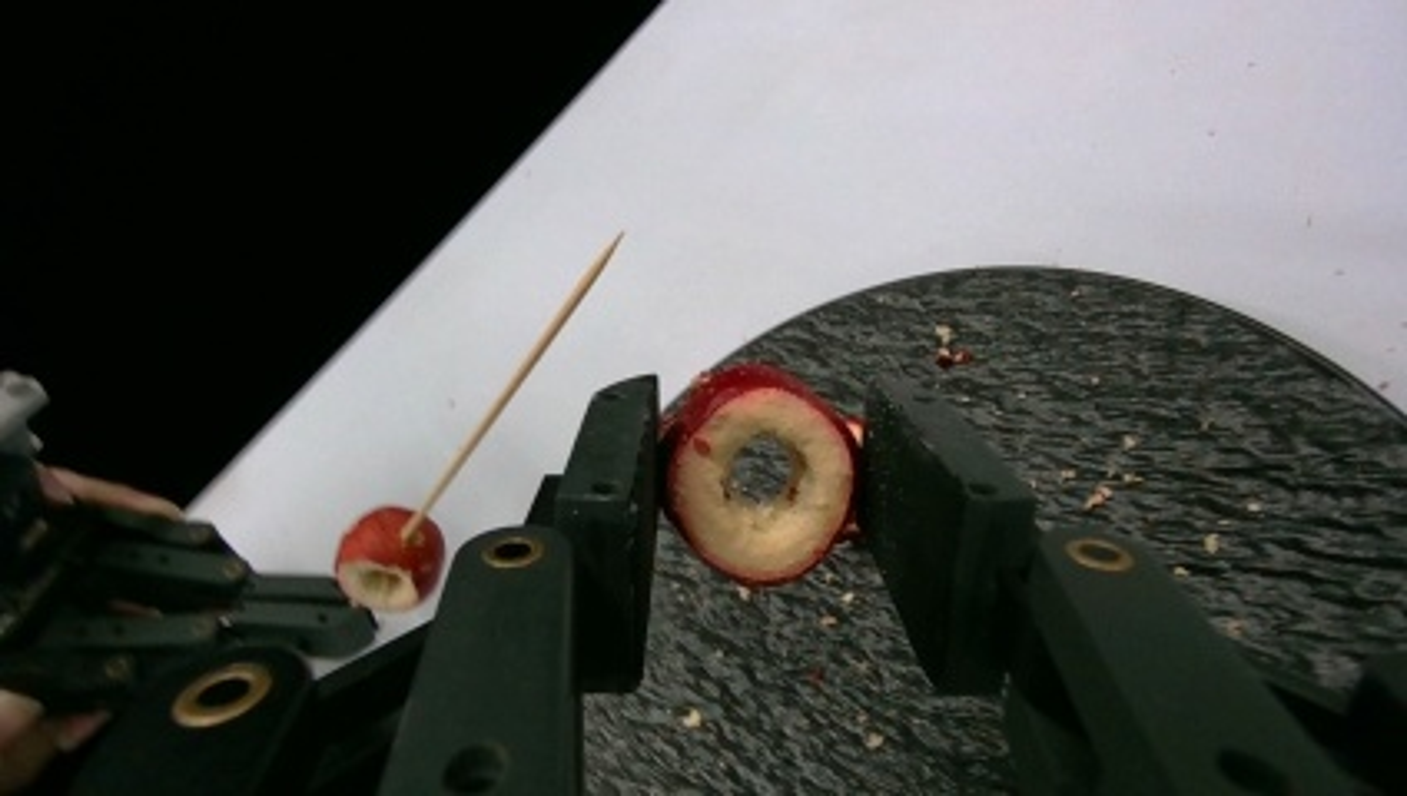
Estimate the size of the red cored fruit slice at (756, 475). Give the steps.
True span ≈ 2.9 cm
Edges: (674, 415), (838, 534)
Span in pixels = √((838 − 674)² + (534 − 415)²) = 203 px
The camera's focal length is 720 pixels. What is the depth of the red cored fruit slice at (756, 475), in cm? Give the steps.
Distance from the camera = focal length × true span / span in pixels = 720 × 2.9 / 203 = 10.3 cm
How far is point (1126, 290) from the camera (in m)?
0.177
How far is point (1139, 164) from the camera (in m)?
0.225
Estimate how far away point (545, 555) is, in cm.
7.0
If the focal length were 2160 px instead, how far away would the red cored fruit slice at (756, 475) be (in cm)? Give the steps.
Distance from the camera = focal length × true span / span in pixels = 2160 × 2.9 / 203 = 30.9 cm
